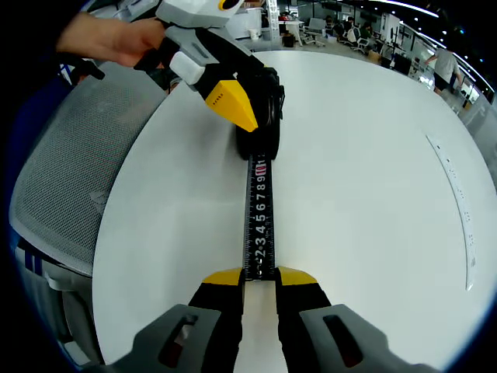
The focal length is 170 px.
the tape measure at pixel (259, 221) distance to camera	12.6 cm
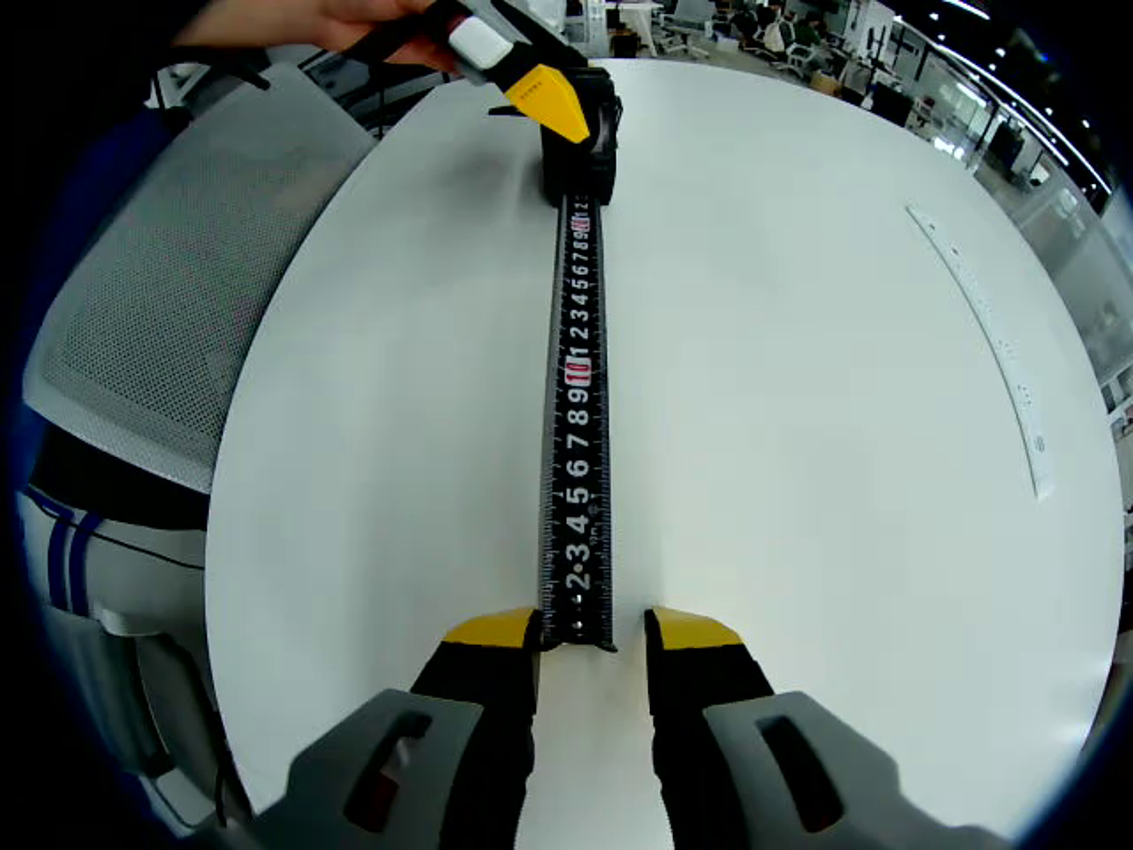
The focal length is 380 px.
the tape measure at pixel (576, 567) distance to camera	11.8 cm
